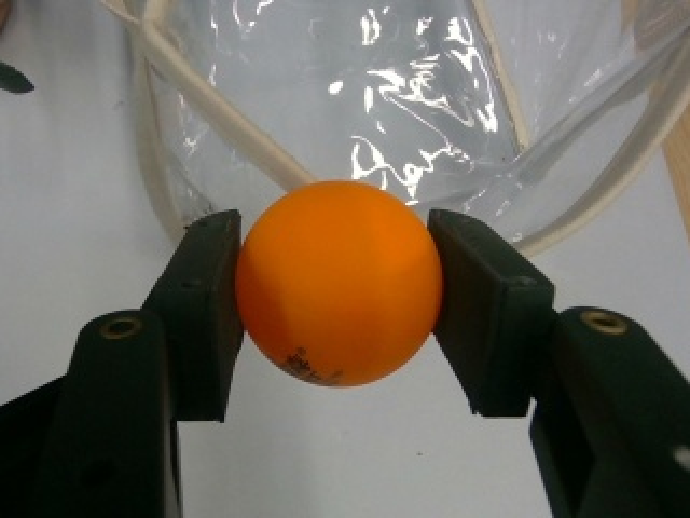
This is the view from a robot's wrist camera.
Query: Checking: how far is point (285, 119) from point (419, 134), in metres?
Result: About 0.093 m, straight-line.
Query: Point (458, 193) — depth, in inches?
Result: 12.8 in, roughly.
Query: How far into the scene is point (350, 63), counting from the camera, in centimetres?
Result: I'd say 33.2 cm.
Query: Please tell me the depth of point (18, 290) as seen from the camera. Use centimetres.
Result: Roughly 30.3 cm.
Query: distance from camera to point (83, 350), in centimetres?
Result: Estimated at 6.4 cm.
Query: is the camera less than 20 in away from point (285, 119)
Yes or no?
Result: Yes
